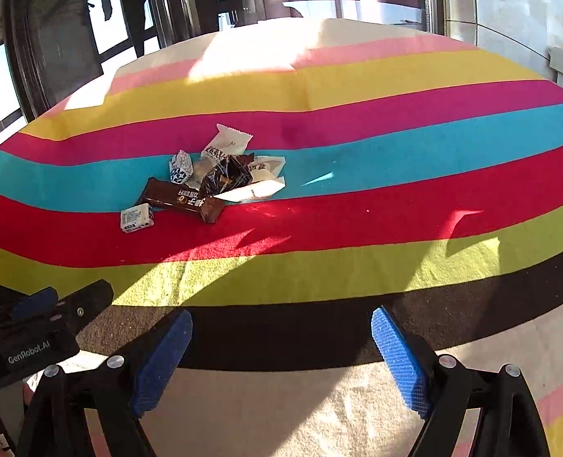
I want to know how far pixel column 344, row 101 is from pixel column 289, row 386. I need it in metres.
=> 0.251 metres
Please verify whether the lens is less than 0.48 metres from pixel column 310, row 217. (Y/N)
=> Y
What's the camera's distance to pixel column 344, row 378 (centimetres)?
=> 11.3 centimetres
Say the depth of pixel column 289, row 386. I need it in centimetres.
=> 11.4 centimetres
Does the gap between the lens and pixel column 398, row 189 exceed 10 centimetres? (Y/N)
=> Y
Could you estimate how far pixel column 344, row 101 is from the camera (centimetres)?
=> 23.1 centimetres
